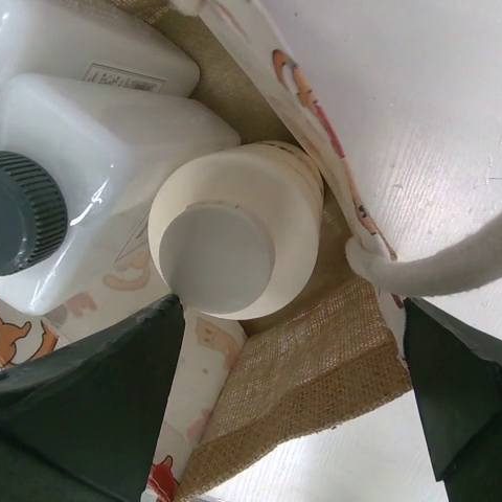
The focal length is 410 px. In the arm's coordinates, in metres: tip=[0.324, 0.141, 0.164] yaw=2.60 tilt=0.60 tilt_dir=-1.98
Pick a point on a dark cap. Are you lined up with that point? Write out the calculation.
Dark cap: pixel (14, 217)
Where the gripper would land if it went straight down: (294, 289)
Gap right in the picture ≈ -0.074 m
Gap up in the picture ≈ 0.037 m
Picture right, in the arm's axes = (cos(yaw), sin(yaw)) = (cos(2.60), sin(2.60)) = (-0.857, 0.516)
Picture up, in the arm's axes = (-sin(yaw), cos(yaw)) = (-0.516, -0.857)
Move = gap right · picture right + gap up · picture up = -0.074 · (-0.857, 0.516) + 0.037 · (-0.516, -0.857) = (0.044, -0.070) m
New position = tip + move = (0.324, 0.141) + (0.044, -0.070) = (0.368, 0.071) m
Length of the move = √(0.044² + (-0.070)²) = 0.083 m
Lined up (within 0.02 m)? 0.083 ≥ 0.02, so no
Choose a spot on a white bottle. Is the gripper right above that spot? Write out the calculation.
White bottle: pixel (109, 143)
Where the gripper would land if it went straight down: (294, 289)
Gap right in the picture ≈ -0.054 m
Gap up in the picture ≈ 0.056 m
Picture right, in the arm's axes = (cos(yaw), sin(yaw)) = (cos(2.60), sin(2.60)) = (-0.857, 0.516)
Picture up, in the arm's axes = (-sin(yaw), cos(yaw)) = (-0.516, -0.857)
Move = gap right · picture right + gap up · picture up = -0.054 · (-0.857, 0.516) + 0.056 · (-0.516, -0.857) = (0.017, -0.076) m
New position = tip + move = (0.324, 0.141) + (0.017, -0.076) = (0.341, 0.065) m
Length of the move = √(0.017² + (-0.076)²) = 0.078 m
Lined up (within 0.02 m)? 0.078 ≥ 0.02, so no
